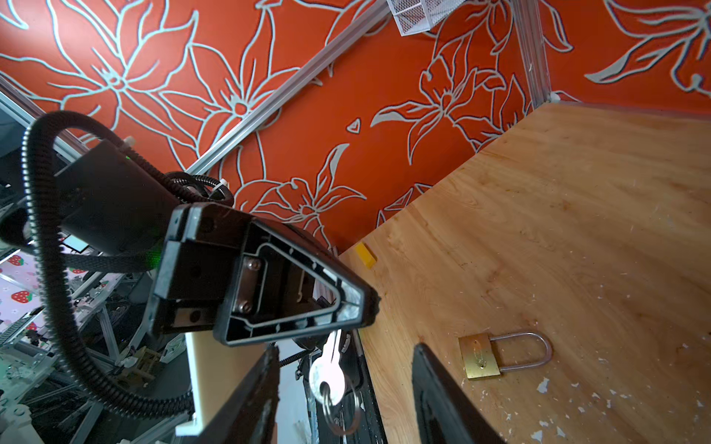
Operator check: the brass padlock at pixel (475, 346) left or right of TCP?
right
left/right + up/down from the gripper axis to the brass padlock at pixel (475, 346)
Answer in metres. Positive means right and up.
(0.201, -0.255)
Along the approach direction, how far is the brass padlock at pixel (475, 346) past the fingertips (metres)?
0.193
